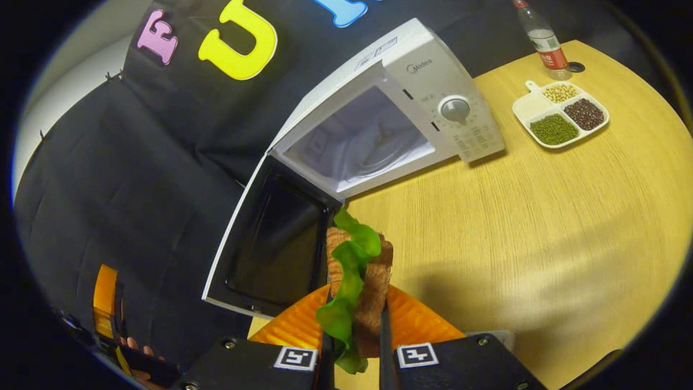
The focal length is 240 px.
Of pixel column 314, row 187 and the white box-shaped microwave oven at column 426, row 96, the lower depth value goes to the white box-shaped microwave oven at column 426, row 96.
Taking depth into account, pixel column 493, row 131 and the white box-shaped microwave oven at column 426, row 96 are 125mm apart.
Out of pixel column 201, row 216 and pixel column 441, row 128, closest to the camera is pixel column 441, row 128.
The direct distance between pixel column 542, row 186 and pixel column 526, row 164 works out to 54mm.
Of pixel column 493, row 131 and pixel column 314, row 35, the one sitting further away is pixel column 314, row 35.
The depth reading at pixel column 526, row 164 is 269mm.
